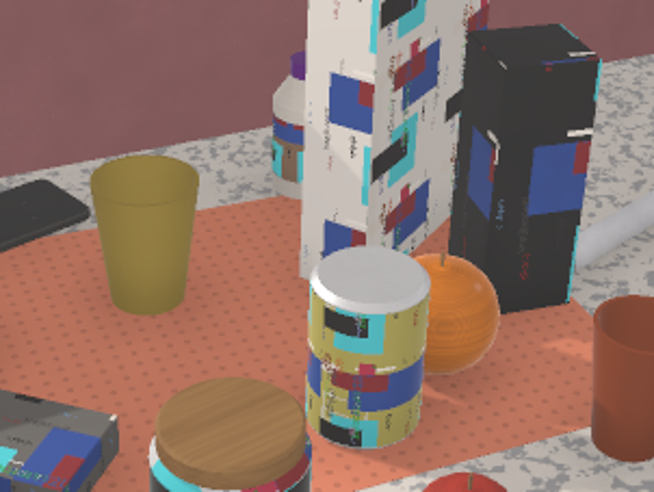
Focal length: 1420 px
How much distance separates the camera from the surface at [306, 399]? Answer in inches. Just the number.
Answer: 36.3
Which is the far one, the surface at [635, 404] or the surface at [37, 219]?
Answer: surface at [37, 219]
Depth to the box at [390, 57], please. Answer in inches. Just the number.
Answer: 38.2
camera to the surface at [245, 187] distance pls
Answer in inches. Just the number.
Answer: 46.9
